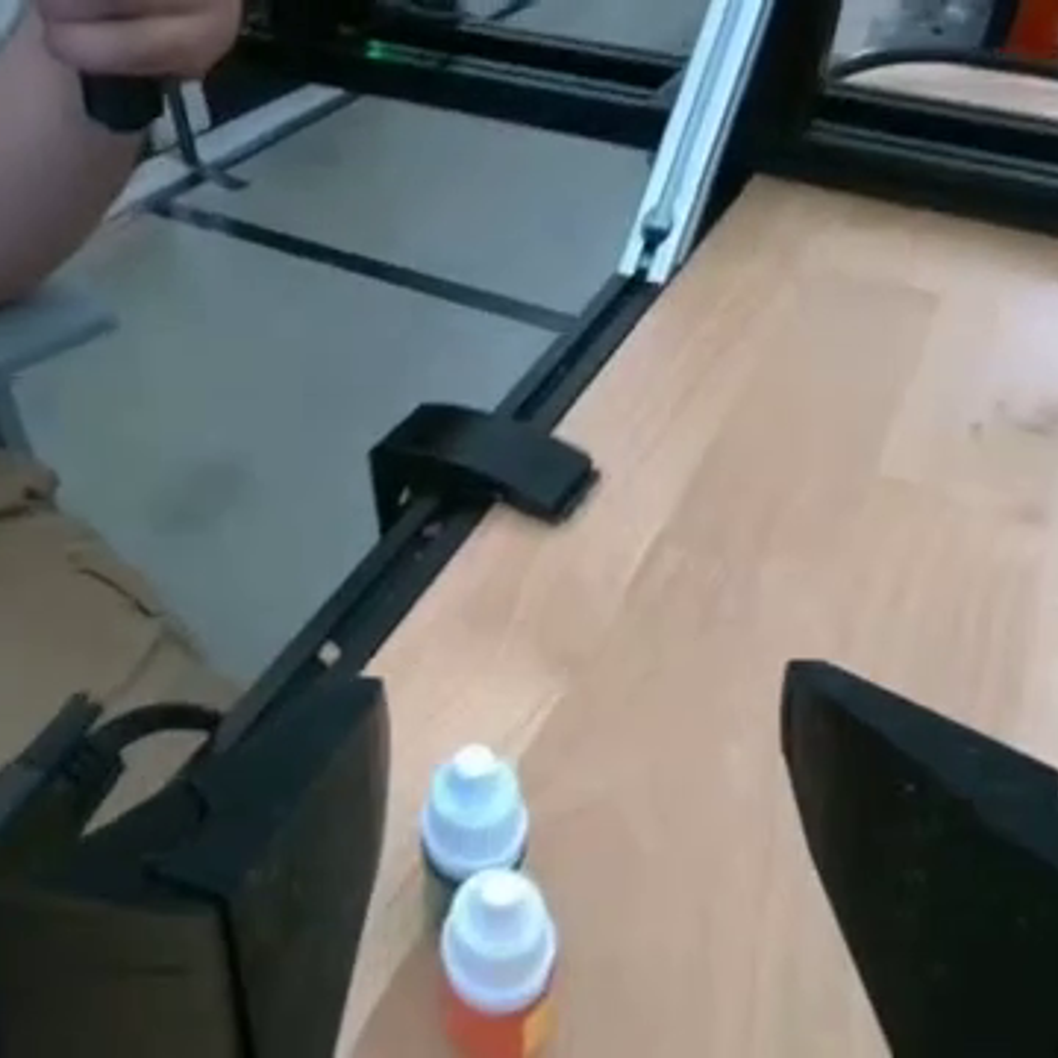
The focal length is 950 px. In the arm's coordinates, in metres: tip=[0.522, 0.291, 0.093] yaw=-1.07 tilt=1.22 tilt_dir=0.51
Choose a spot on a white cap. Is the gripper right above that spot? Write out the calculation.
White cap: at (498, 930)
Spot straight below the gripper: (569, 1018)
Error right in the picture: about -0.011 m
Error up in the picture: about -0.004 m
Picture right, in the arm's axes = (cos(yaw), sin(yaw)) = (cos(-1.07), sin(-1.07)) = (0.480, -0.877)
Picture up, in the arm's axes = (-sin(yaw), cos(yaw)) = (0.877, 0.480)
Move = error right * picture right + error up * picture up = -0.011 * (0.480, -0.877) + (-0.004) * (0.877, 0.480) = (-0.009, 0.008) m
New position = tip + move = (0.522, 0.291) + (-0.009, 0.008) = (0.513, 0.299) m
Distance to move = sqrt((-0.009)^2 + 0.008^2) = 0.012 m
Lined up (within 0.02 m)? 0.012 < 0.02, so yes
